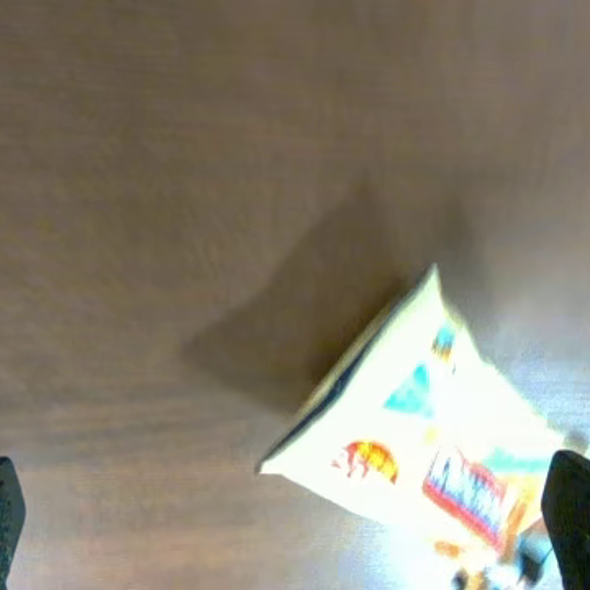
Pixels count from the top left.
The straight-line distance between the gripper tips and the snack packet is 195 millimetres.
